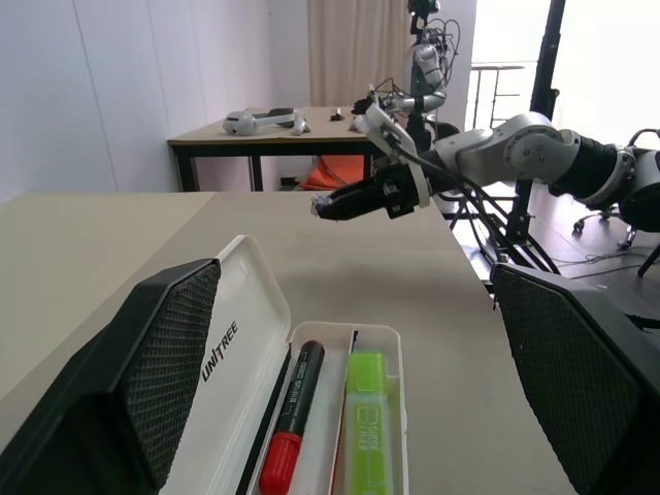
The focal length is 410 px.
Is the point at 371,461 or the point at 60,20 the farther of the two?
the point at 60,20

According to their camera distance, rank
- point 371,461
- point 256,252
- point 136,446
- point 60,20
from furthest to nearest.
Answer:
point 60,20 → point 256,252 → point 371,461 → point 136,446

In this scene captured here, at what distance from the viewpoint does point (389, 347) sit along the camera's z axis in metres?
0.32

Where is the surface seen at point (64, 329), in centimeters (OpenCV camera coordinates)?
(-23.7, 7.3, 36.3)

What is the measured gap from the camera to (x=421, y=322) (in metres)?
0.36

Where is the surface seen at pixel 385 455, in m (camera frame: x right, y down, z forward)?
(0.031, 0.112, 0.220)

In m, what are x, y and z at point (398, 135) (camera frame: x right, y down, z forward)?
(0.069, -0.112, 0.402)

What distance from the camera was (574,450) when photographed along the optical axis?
2.71 inches

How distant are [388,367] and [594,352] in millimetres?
248

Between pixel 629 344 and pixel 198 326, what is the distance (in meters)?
0.08

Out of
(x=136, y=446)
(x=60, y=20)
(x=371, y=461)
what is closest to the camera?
(x=136, y=446)

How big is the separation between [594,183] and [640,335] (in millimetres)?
386

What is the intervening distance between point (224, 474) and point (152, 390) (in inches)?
7.06

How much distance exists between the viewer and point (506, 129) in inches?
15.59

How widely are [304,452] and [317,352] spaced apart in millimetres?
78

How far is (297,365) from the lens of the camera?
29.6 centimetres

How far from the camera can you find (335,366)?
30.8 cm

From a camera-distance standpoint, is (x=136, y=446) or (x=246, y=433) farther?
(x=246, y=433)

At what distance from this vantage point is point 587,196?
1.285 feet

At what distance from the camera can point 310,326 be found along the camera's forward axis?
0.34 m

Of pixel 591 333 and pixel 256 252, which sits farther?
pixel 256 252

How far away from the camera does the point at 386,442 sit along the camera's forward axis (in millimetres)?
227

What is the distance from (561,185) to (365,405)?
298mm
